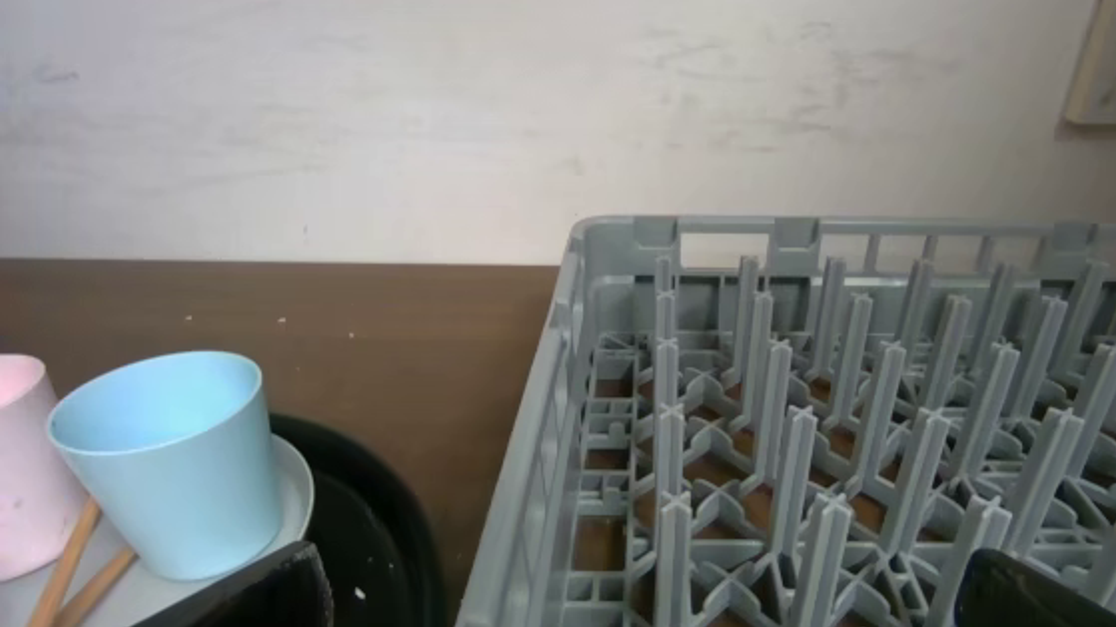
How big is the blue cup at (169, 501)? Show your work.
True size ≈ 10.0 cm
Edges: (148, 360), (182, 579)
Size in the image = sqrt((182 - 148)^2 + (579 - 360)^2) = 222 px
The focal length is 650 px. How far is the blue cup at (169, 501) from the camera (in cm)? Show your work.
Distance = focal length * true size / size in the image = 650 * 10.0 / 222 = 29.3 cm
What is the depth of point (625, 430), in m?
0.38
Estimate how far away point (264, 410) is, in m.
0.28
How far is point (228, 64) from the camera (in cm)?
55.5
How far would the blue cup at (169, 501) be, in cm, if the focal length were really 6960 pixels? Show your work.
Distance = focal length * true size / size in the image = 6960 * 10.0 / 222 = 313.5 cm
